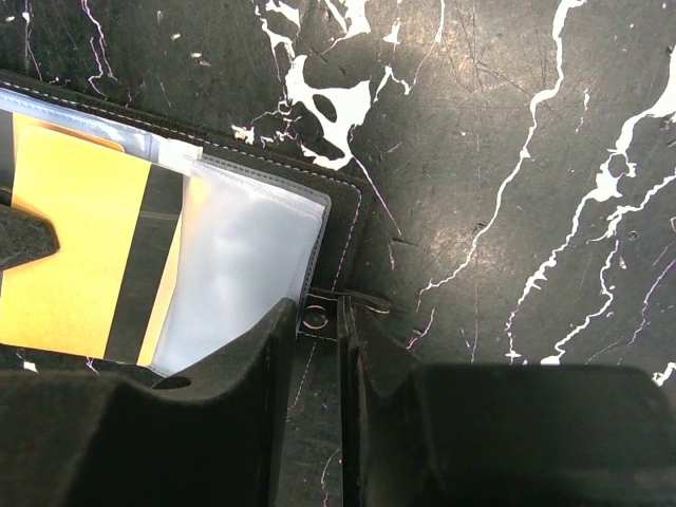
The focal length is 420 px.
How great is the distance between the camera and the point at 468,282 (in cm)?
14.9

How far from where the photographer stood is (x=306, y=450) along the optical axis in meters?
0.187

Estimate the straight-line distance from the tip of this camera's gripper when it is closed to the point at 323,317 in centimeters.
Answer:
0.9

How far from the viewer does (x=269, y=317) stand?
0.121 meters

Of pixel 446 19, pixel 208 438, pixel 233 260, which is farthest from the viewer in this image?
pixel 233 260

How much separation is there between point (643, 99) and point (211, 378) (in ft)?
0.462

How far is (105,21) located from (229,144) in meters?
0.051

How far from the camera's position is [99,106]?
136mm

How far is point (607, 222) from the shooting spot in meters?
0.137

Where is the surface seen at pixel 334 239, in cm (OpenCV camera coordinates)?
(-0.2, -0.6, 14.7)

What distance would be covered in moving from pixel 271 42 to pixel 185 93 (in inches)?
1.27

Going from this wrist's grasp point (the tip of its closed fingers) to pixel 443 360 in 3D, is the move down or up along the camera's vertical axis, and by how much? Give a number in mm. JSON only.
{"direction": "down", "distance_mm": 24}

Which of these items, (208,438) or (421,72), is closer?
(208,438)

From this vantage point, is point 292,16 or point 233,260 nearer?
point 292,16

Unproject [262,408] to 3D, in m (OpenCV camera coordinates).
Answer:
(-0.015, 0.030, 0.081)

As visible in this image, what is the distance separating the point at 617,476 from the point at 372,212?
11.8 centimetres

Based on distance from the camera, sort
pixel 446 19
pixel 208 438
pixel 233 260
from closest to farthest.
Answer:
pixel 208 438 < pixel 446 19 < pixel 233 260

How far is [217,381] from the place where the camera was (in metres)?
0.072

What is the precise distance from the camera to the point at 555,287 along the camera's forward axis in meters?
0.147

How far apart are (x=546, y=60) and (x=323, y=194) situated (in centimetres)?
7.8

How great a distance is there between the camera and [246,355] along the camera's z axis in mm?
89

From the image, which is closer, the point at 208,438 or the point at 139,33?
the point at 208,438

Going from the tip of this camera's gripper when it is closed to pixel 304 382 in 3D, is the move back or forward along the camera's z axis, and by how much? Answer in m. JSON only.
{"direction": "forward", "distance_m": 0.023}

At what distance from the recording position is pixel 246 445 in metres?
0.067

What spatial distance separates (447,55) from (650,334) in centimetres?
12.4

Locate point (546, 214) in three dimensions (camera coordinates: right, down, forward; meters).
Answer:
(0.069, -0.014, 0.137)

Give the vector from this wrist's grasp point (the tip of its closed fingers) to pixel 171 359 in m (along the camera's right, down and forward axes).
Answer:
(-0.058, 0.024, 0.015)
